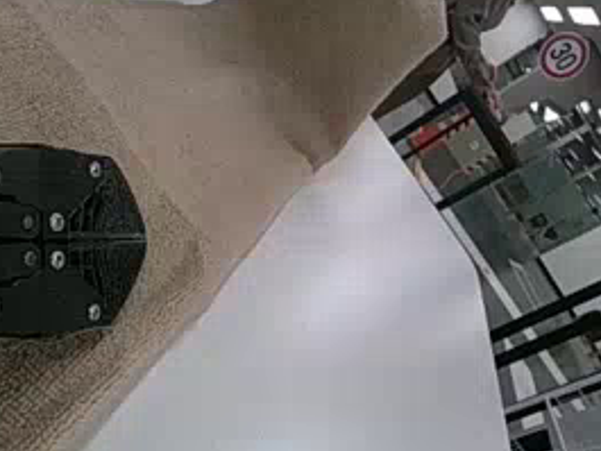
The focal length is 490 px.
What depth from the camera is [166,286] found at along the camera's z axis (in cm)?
20.9

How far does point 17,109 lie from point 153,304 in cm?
9.2

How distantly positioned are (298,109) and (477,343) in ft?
1.17

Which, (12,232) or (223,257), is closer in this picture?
(12,232)

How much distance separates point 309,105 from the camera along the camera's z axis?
1.292ft

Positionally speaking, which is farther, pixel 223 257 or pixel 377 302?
pixel 377 302

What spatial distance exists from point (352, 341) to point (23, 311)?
0.725 feet

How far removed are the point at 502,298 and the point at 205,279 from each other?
583.0 centimetres

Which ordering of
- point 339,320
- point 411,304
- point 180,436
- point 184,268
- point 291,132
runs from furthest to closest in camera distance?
point 411,304 > point 291,132 > point 339,320 > point 184,268 > point 180,436

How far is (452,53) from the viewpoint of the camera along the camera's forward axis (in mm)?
1841

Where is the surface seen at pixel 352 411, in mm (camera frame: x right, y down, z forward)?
(30, 107, 278)

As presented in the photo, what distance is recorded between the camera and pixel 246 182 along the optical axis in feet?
0.99

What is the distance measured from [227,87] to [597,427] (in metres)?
1.92

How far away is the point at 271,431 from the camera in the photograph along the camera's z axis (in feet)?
0.71

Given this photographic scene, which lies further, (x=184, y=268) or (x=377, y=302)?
(x=377, y=302)

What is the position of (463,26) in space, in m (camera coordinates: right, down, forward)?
(0.585, -0.714, 1.764)

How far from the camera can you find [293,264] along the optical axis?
315 mm

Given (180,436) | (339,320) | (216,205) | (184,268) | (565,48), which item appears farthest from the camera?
(565,48)

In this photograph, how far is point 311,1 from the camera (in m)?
0.37

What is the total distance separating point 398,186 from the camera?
2.114 ft

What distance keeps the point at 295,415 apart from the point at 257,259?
0.292 ft

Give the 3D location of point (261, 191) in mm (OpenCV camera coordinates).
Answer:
(-24, -21, 313)

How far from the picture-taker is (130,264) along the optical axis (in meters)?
0.18
